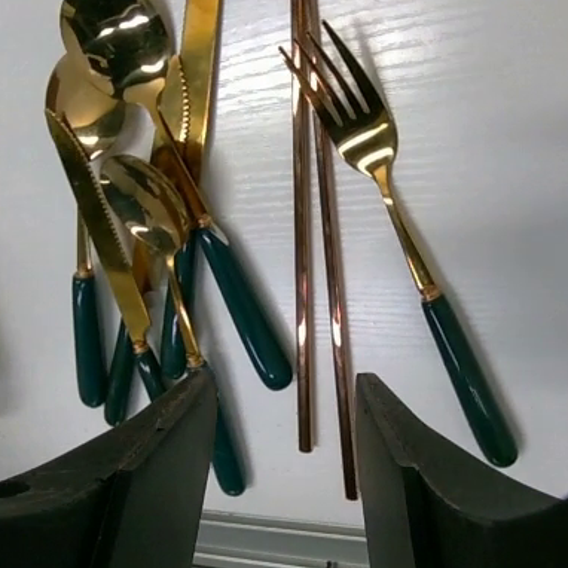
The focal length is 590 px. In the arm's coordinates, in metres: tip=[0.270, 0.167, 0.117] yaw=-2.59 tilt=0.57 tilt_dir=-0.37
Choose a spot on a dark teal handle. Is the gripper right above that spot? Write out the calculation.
Dark teal handle: pixel (476, 396)
Where the gripper would land: (384, 258)
Offset right in the picture ≈ 0.043 m
Offset up in the picture ≈ -0.052 m
Picture right, in the arm's axes = (cos(yaw), sin(yaw)) = (cos(-2.59), sin(-2.59)) = (-0.852, -0.524)
Picture up, in the arm's axes = (-sin(yaw), cos(yaw)) = (0.524, -0.852)
Move = offset right × picture right + offset up × picture up = 0.043 × (-0.852, -0.524) + (-0.052) × (0.524, -0.852) = (-0.064, 0.022) m
New position = tip + move = (0.270, 0.167) + (-0.064, 0.022) = (0.206, 0.189) m
Length of the move = √((-0.064)² + 0.022²) = 0.068 m
Lined up (within 0.02 m)? 0.068 ≥ 0.02, so no
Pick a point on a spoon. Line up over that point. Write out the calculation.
Spoon: pixel (149, 208)
Where the gripper would land: (384, 258)
Offset right in the picture ≈ -0.088 m
Offset up in the picture ≈ 0.020 m
Picture right, in the arm's axes = (cos(yaw), sin(yaw)) = (cos(-2.59), sin(-2.59)) = (-0.852, -0.524)
Picture up, in the arm's axes = (-sin(yaw), cos(yaw)) = (0.524, -0.852)
Move = offset right × picture right + offset up × picture up = -0.088 × (-0.852, -0.524) + 0.020 × (0.524, -0.852) = (0.085, 0.029) m
New position = tip + move = (0.270, 0.167) + (0.085, 0.029) = (0.355, 0.196) m
Length of the move = √(0.085² + 0.029²) = 0.090 m
Lined up before moving (within 0.02 m)? 0.090 ≥ 0.02, so no
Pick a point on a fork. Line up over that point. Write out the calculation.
Fork: pixel (360, 127)
Where the gripper would land: (384, 258)
Offset right in the picture ≈ -0.011 m
Offset up in the picture ≈ 0.051 m
Picture right, in the arm's axes = (cos(yaw), sin(yaw)) = (cos(-2.59), sin(-2.59)) = (-0.852, -0.524)
Picture up, in the arm's axes = (-sin(yaw), cos(yaw)) = (0.524, -0.852)
Move = offset right × picture right + offset up × picture up = -0.011 × (-0.852, -0.524) + 0.051 × (0.524, -0.852) = (0.036, -0.038) m
New position = tip + move = (0.270, 0.167) + (0.036, -0.038) = (0.306, 0.129) m
Length of the move = √(0.036² + (-0.038)²) = 0.052 m
Lined up before moving (within 0.02 m)? 0.052 ≥ 0.02, so no
